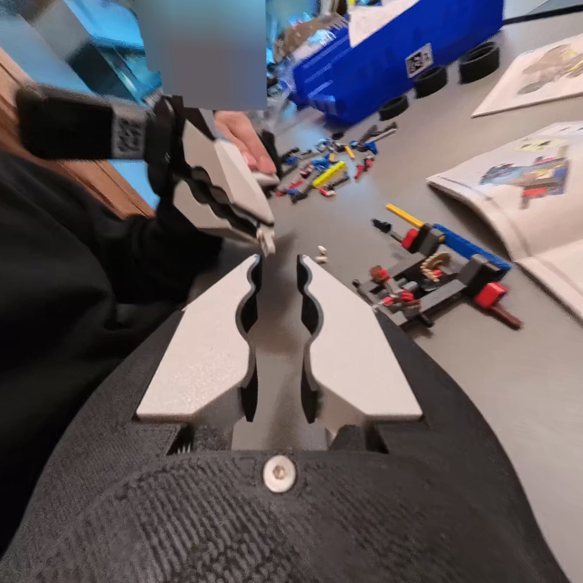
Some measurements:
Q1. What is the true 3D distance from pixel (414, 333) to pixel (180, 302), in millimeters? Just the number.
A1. 328

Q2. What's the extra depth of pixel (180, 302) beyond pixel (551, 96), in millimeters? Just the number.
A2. 138

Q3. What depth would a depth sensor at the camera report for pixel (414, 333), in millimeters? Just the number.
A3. 173

